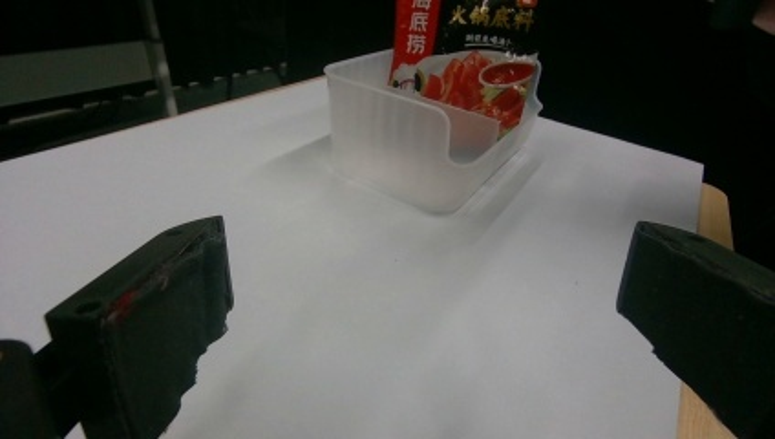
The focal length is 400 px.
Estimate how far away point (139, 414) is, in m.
0.062
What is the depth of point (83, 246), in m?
0.264
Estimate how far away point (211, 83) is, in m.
2.408
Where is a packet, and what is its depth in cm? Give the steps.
Location: (463, 44)
Edges: (392, 68), (536, 68)
Span in pixels = 536 - 392 = 144 px
Actual span ≈ 14.0 cm
Depth = focal length * actual span / span in pixels = 400 * 14.0 / 144 = 38.9 cm
